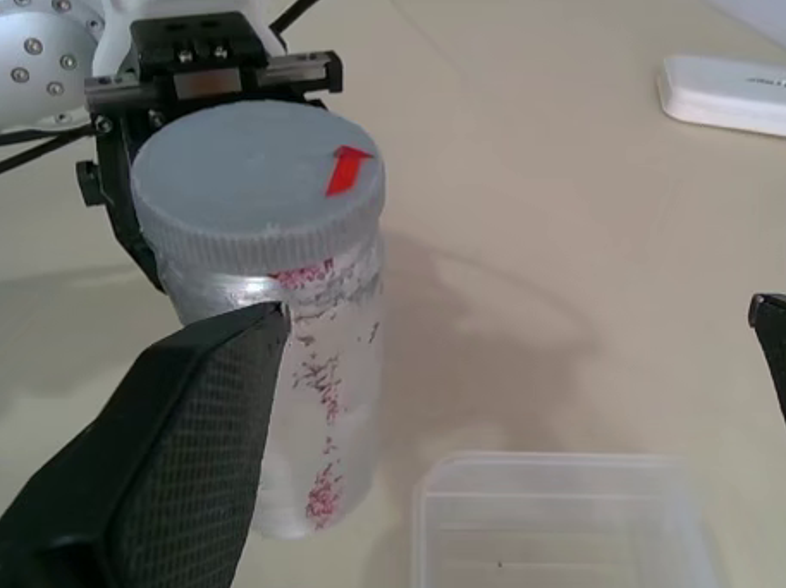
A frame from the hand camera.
To grasp the grey lid, what opening width is needed? I need it in millimetres. Roughly is fine. Tell me briefly.

Around 49 mm, I'd say.

Give the depth of the grey lid relative to the camera. I need it in millimetres. Roughly is fine. Answer in a sentence.

The depth is 136 mm.

